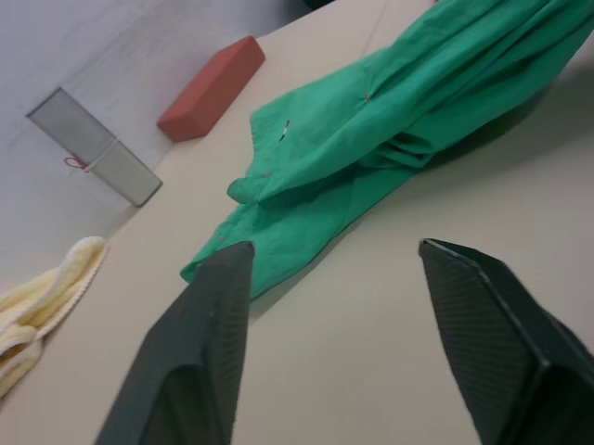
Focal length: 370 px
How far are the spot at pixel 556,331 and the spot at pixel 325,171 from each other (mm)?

218 mm

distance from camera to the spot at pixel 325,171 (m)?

0.268 m

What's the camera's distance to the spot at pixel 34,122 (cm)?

50.6 cm

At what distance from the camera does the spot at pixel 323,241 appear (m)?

0.283 m

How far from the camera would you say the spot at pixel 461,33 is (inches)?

8.9 in

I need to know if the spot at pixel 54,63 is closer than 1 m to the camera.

Yes

